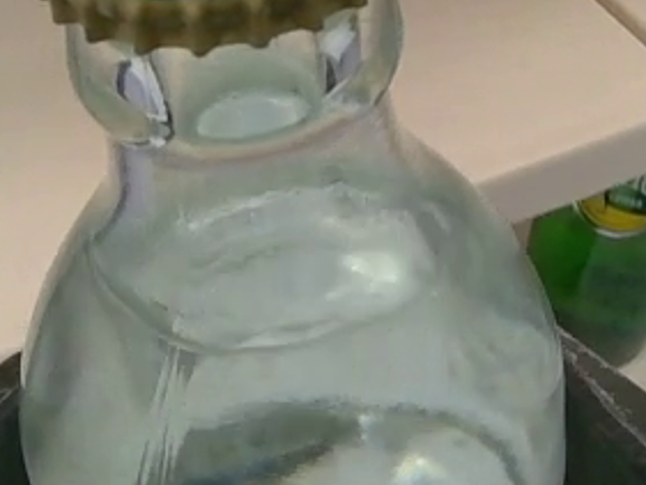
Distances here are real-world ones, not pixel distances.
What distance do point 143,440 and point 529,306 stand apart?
0.047 metres

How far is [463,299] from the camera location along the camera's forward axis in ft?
0.320

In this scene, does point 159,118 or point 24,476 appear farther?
point 24,476

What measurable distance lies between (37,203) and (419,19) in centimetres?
11.9

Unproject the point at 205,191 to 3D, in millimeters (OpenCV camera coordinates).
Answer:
(-11, -5, 87)

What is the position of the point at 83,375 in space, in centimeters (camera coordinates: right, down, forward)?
(-2.5, 1.4, 9.8)

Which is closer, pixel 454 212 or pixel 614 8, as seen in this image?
pixel 454 212

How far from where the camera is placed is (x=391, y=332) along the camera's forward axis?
92mm

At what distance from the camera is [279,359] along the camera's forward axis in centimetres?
8.9

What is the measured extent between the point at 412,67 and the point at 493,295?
15.4 cm

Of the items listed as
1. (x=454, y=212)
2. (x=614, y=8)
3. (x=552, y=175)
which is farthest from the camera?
(x=614, y=8)

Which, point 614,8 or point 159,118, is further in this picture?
point 614,8

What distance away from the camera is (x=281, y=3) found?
2.83 inches

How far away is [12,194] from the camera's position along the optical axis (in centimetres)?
22.2

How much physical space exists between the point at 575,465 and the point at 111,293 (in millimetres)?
57

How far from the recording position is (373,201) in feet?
0.302

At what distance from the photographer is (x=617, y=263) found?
1.160 feet

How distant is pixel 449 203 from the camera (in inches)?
3.92

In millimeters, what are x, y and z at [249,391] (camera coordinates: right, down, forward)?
(-7, 14, 89)

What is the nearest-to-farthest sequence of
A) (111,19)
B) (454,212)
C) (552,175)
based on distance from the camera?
(111,19), (454,212), (552,175)

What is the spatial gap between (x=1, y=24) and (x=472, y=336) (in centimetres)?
21.9

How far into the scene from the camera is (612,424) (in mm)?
97
